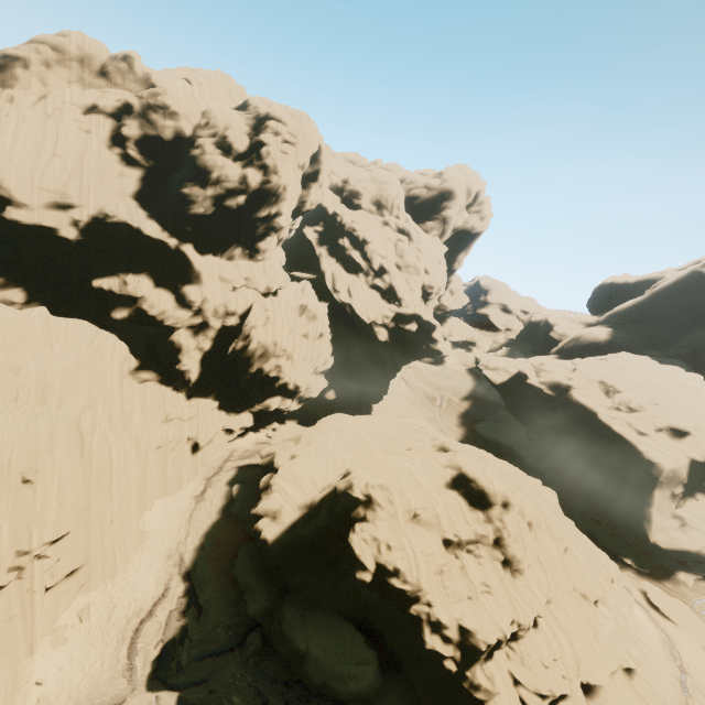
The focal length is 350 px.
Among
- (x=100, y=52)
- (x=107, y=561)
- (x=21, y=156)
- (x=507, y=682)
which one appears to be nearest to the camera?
(x=507, y=682)

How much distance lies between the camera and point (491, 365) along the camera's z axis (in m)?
59.9

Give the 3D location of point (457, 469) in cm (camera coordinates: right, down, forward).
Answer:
(701, 782, 2350)

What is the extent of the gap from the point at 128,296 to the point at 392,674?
38.0 m

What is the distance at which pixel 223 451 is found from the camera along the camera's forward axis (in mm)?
39031

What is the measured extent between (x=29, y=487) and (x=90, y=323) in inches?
794

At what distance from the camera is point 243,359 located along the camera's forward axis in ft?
127

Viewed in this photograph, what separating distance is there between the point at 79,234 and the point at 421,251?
4826 centimetres

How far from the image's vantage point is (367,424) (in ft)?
120

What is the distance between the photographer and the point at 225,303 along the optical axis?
37.2 meters

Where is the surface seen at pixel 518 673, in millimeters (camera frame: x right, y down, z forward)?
(8745, 16938, 18594)

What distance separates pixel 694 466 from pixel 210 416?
5352 cm

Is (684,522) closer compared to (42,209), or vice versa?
(42,209)

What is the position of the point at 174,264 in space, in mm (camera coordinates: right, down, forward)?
(-18784, -9247, 37219)

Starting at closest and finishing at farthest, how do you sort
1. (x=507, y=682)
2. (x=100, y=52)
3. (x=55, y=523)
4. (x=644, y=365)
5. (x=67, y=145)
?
(x=507, y=682)
(x=55, y=523)
(x=67, y=145)
(x=100, y=52)
(x=644, y=365)

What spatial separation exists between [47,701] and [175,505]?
1366cm

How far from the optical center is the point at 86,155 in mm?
35625

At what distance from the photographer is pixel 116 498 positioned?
24781mm

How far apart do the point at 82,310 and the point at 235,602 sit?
3080 cm

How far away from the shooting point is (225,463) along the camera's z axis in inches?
1474

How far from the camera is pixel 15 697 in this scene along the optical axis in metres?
16.5

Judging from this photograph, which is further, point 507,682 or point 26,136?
point 26,136

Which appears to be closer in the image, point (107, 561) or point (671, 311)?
point (107, 561)
